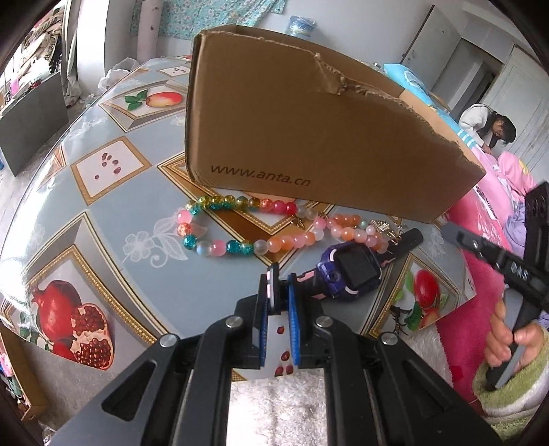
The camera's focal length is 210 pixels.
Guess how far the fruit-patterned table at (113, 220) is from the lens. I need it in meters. 0.118 m
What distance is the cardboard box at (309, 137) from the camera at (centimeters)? 12.3 cm
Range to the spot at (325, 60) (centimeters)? 22.8 cm
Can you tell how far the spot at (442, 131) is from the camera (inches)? 7.8 in
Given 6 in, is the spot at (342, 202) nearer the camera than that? no
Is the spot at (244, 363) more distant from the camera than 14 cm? no
